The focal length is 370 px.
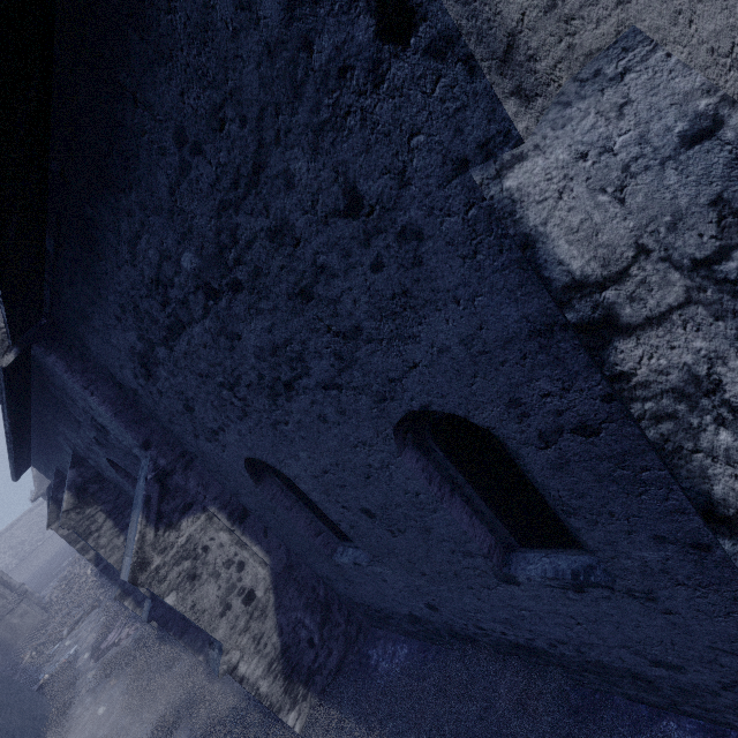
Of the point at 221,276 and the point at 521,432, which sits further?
the point at 221,276

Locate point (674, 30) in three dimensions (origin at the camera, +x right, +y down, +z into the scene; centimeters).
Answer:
(115, -128, 140)

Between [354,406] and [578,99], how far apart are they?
230cm

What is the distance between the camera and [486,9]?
135 cm

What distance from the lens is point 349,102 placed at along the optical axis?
1.68 meters

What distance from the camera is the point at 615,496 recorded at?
2334 millimetres

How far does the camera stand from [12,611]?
24.2m

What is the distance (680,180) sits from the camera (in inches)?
44.4

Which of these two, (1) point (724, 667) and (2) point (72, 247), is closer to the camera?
(1) point (724, 667)

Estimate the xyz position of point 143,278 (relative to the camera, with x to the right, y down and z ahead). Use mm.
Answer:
(-2045, -821, 3348)

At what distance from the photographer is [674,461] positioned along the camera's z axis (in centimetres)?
103

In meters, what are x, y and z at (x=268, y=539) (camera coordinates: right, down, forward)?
(-1.68, 2.83, 6.14)

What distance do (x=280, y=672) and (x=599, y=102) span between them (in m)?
7.48

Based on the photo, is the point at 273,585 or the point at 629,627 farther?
the point at 273,585

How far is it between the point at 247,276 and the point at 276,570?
527 centimetres

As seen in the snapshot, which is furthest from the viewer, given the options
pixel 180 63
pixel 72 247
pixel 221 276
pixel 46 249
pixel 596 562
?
pixel 46 249

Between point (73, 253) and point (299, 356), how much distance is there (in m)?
2.68

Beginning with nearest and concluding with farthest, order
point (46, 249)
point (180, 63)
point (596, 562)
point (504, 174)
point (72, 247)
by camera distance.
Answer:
point (504, 174), point (180, 63), point (596, 562), point (72, 247), point (46, 249)

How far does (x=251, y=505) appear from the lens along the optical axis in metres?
5.83

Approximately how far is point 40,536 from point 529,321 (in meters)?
92.1

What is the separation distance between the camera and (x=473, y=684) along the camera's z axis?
482cm

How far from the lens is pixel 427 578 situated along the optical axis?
14.4 feet

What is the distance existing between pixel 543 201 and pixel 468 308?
28.2 inches
